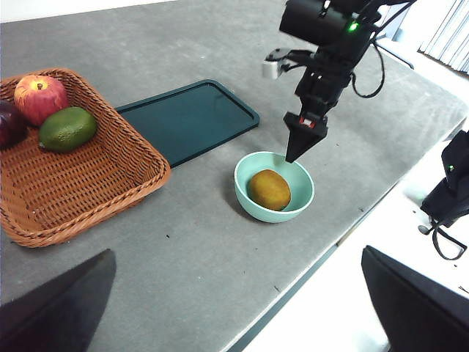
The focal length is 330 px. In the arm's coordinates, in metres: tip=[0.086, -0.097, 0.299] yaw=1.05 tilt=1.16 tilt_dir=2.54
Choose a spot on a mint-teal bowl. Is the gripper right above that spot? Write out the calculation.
Mint-teal bowl: pixel (245, 192)
Going straight down, the gripper lands: below the image
Offset right in the image ≈ 0.056 m
Offset up in the image ≈ 0.282 m
Image right, in the arm's axes = (cos(yaw), sin(yaw)) = (cos(1.05), sin(1.05)) = (0.498, 0.867)
Image up, in the arm's axes = (-sin(yaw), cos(yaw)) = (-0.867, 0.498)
Move = offset right * image right + offset up * image up = 0.056 * (0.498, 0.867) + 0.282 * (-0.867, 0.498) = (-0.217, 0.189) m
New position = tip + move = (0.086, -0.097) + (-0.217, 0.189) = (-0.131, 0.092) m
Length of the move = sqrt((-0.217)^2 + 0.189^2) = 0.288 m
Lined up (within 0.02 m)? 0.288 >= 0.02, so no
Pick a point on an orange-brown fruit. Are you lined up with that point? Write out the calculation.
Orange-brown fruit: pixel (270, 189)
Going straight down, the gripper lands: below the image
Offset right in the image ≈ 0.087 m
Offset up in the image ≈ 0.264 m
Image right, in the arm's axes = (cos(yaw), sin(yaw)) = (cos(1.05), sin(1.05)) = (0.498, 0.867)
Image up, in the arm's axes = (-sin(yaw), cos(yaw)) = (-0.867, 0.498)
Move = offset right * image right + offset up * image up = 0.087 * (0.498, 0.867) + 0.264 * (-0.867, 0.498) = (-0.186, 0.207) m
New position = tip + move = (0.086, -0.097) + (-0.186, 0.207) = (-0.100, 0.110) m
Length of the move = sqrt((-0.186)^2 + 0.207^2) = 0.278 m
Lined up (within 0.02 m)? 0.278 >= 0.02, so no
